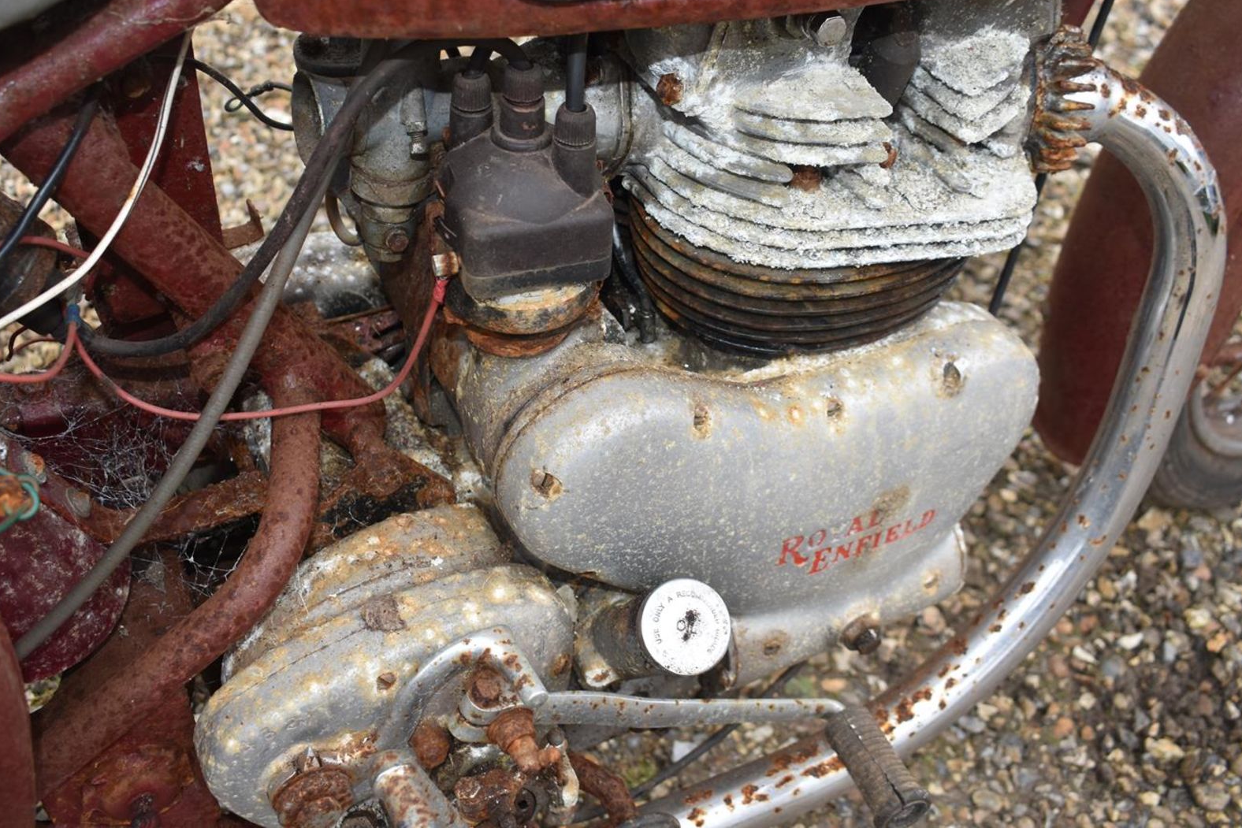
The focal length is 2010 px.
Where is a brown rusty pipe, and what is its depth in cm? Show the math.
Position in the image: (206, 620)
Endpoints: (46, 795), (315, 393)
Size in the image = √((315 - 46)² + (795 - 393)²) = 484 px
Physical size ≈ 28.3 cm
Depth = focal length · physical size / size in the image = 2010 · 28.3 / 484 = 117.5 cm
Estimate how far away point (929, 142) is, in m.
1.254
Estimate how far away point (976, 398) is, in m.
1.299
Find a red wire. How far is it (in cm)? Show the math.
Position in the image: (297, 408)
Endpoints: (121, 399), (421, 350)
Size in the image = √((421 - 121)² + (399 - 350)²) = 304 px
Physical size ≈ 17.8 cm
Depth = focal length · physical size / size in the image = 2010 · 17.8 / 304 = 117.7 cm
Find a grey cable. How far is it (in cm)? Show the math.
Position in the image: (187, 447)
Endpoints: (23, 656), (314, 202)
Size in the image = √((314 - 23)² + (656 - 202)²) = 539 px
Physical size ≈ 30.7 cm
Depth = focal length · physical size / size in the image = 2010 · 30.7 / 539 = 114.5 cm
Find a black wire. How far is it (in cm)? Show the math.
Position in the image: (295, 204)
Endpoints: (126, 358), (501, 38)
Size in the image = √((501 - 126)² + (358 - 38)²) = 493 px
Physical size ≈ 28.0 cm
Depth = focal length · physical size / size in the image = 2010 · 28.0 / 493 = 114.2 cm
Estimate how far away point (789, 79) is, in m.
1.171
